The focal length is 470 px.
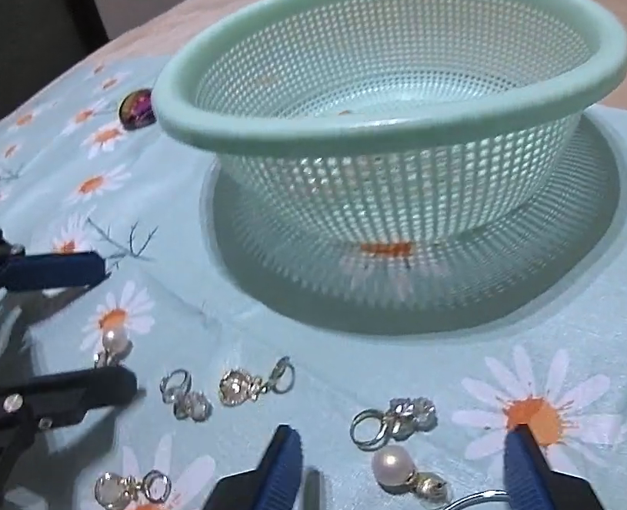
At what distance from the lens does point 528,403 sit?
0.131 metres

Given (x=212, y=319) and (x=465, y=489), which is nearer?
(x=465, y=489)

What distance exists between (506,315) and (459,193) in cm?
4.7

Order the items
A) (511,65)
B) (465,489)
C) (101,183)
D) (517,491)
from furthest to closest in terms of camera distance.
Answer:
(101,183) → (511,65) → (465,489) → (517,491)

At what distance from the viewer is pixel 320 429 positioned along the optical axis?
5.65 inches

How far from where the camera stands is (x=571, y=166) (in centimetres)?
20.3

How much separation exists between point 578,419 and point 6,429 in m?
0.185

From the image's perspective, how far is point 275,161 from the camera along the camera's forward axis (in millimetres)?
148

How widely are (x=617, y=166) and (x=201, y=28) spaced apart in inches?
22.88

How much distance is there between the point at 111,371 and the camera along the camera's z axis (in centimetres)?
16.0

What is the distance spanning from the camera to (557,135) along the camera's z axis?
0.152 m

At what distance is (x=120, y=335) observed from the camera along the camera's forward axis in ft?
0.649

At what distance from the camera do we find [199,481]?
5.50 inches

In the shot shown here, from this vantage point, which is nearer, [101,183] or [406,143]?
[406,143]

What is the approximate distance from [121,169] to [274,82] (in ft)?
0.413

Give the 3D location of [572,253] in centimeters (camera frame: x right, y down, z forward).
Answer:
(10.1, -0.3, 16.7)

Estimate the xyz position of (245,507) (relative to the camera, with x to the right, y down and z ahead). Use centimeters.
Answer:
(-1.5, 4.8, 8.2)
